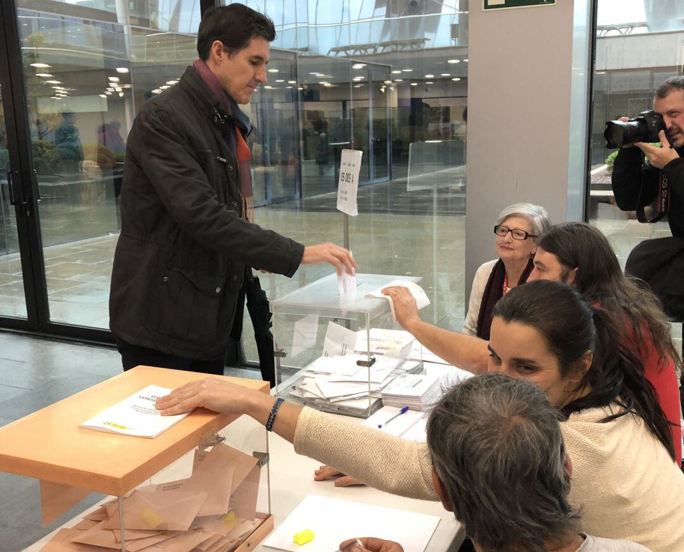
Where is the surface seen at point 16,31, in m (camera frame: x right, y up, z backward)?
(-2.24, 1.68, -4.70)

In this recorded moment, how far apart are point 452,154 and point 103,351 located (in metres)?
2.77

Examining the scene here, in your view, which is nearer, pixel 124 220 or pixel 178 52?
pixel 124 220

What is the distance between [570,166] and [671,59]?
731 millimetres

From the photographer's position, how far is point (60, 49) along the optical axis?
15.3ft

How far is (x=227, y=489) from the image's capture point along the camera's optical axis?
1.24 metres

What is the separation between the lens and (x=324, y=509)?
1.44 m

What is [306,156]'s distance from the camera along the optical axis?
13.4ft

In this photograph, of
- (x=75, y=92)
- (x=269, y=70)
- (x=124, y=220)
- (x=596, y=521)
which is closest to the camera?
(x=596, y=521)

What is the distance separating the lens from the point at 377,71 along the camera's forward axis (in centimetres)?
366

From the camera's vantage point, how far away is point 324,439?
1.27m

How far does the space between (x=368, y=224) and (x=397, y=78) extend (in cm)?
85

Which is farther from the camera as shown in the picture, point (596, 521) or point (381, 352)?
point (381, 352)

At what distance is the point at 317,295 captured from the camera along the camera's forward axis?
205cm

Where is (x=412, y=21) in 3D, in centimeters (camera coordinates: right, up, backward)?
(36, 130, -348)

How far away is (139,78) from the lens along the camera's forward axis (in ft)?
14.4

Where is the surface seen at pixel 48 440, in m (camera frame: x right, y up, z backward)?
(-0.48, -0.27, -1.11)

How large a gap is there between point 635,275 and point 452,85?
1.36m

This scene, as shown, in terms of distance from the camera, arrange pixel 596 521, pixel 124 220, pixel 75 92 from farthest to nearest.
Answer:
pixel 75 92 → pixel 124 220 → pixel 596 521

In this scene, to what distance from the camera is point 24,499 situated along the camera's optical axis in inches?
111

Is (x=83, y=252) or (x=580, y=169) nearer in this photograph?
(x=580, y=169)

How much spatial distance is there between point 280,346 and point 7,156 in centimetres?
393

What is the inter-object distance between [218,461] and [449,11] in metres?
2.75
